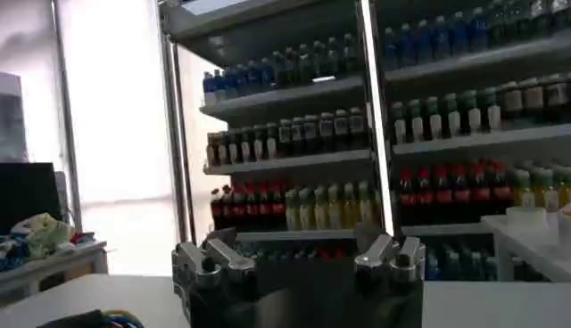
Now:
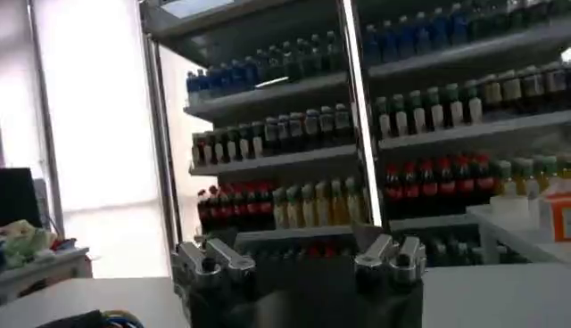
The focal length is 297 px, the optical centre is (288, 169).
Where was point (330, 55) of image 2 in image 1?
[346, 58]
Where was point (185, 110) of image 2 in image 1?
[200, 109]
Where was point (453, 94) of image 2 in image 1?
[471, 100]
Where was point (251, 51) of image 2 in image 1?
[267, 52]
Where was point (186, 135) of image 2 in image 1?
[202, 135]
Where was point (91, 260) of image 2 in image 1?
[107, 252]
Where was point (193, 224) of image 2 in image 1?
[206, 222]
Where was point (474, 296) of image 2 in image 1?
[487, 314]
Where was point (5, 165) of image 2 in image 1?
[28, 159]
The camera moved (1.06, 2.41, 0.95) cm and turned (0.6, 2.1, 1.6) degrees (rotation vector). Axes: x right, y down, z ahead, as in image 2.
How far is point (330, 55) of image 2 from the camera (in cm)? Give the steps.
Match in image 1: (346, 58)
Lens distortion: small
Without the rotation = (346, 58) rotated by (-0.6, -2.1, -1.6) degrees = (332, 61)
Shift in y = 61 − 55 = 6 px, too small to triangulate
Depth by eye ≈ 143.6 cm
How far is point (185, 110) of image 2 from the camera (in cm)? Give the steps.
Match in image 1: (200, 109)
Lens distortion: small
Without the rotation = (200, 109) rotated by (-0.6, -2.1, -1.6) degrees = (187, 114)
Shift in y = 114 − 110 = 4 px, too small to triangulate
Depth by eye ≈ 165.2 cm
